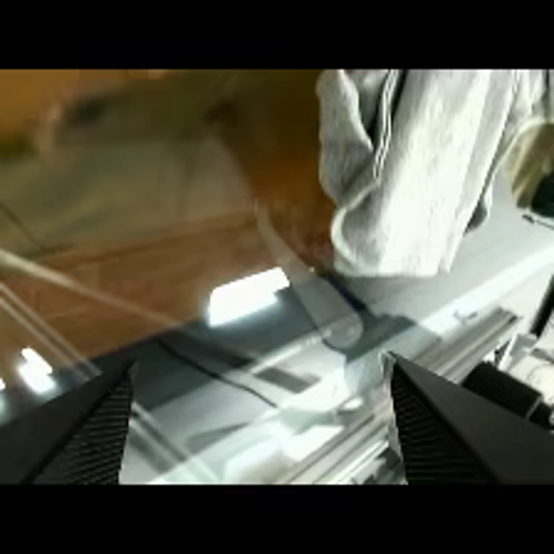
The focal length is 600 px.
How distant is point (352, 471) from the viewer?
0.468m

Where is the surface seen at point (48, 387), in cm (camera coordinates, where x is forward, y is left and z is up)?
(22.7, 8.0, -3.8)

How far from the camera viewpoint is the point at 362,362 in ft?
1.410

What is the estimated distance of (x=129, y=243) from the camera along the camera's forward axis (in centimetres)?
22.6

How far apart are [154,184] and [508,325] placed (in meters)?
0.639

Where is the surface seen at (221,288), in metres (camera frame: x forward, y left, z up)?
(0.284, 0.018, -0.001)

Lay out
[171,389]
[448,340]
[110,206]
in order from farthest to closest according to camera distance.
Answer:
1. [448,340]
2. [171,389]
3. [110,206]

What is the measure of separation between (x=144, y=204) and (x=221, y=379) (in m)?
0.128

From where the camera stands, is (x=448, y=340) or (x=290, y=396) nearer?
(x=290, y=396)

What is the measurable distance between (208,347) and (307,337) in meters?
0.098

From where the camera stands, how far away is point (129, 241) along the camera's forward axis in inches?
8.88

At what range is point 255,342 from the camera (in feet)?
1.084

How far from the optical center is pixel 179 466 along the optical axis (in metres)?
0.308

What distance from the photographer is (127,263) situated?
0.230 m

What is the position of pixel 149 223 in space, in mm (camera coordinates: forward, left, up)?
(229, 42, 24)

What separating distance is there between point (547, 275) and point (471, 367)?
0.332 m

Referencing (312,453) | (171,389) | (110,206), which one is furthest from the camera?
(312,453)

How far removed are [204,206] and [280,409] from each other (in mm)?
163

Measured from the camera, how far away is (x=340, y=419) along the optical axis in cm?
45.1

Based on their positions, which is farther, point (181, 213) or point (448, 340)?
point (448, 340)

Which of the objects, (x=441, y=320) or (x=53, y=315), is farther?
(x=441, y=320)

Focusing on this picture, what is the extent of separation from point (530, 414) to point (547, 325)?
48.2 cm

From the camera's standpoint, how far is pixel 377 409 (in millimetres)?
520
